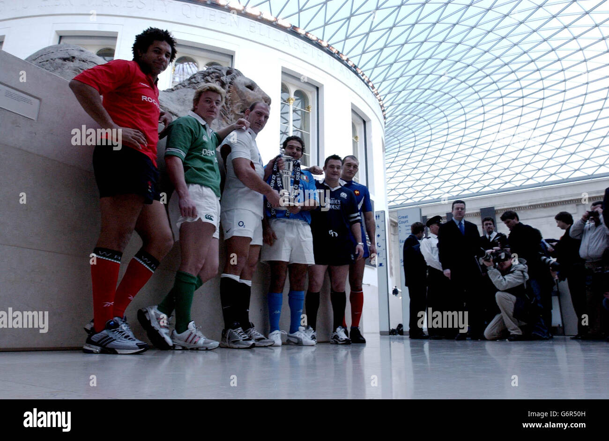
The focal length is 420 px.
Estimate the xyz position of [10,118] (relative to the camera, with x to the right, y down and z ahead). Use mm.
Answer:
(-1968, -682, 2822)

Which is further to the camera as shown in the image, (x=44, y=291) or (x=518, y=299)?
(x=518, y=299)

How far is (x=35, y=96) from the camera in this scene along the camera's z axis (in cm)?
298

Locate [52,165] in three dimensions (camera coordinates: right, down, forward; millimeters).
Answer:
(-1797, -392, 3004)

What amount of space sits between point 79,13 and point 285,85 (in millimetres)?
9032

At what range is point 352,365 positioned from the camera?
6.57ft

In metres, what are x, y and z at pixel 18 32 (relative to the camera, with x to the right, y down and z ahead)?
(-11.65, -7.68, 17.17)

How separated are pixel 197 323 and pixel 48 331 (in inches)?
52.0

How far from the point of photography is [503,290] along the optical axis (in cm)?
617

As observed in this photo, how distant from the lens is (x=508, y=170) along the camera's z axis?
39.8 m

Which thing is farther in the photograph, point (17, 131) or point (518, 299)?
point (518, 299)

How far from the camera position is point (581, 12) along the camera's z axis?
25.9 m

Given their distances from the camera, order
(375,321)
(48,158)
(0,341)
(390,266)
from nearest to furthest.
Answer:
(0,341) < (48,158) < (375,321) < (390,266)

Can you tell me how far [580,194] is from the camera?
30953 millimetres

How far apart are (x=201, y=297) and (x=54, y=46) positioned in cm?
387

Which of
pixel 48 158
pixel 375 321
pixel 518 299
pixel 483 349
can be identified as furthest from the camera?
pixel 375 321

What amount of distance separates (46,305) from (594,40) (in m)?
35.3

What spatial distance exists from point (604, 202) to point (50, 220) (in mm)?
6063

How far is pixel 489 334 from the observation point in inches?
242

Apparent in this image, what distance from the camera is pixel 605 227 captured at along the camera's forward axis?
6.03 m

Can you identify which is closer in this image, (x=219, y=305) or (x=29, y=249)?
(x=29, y=249)

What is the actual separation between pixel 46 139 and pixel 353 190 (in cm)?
373

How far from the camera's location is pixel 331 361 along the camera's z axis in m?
2.27
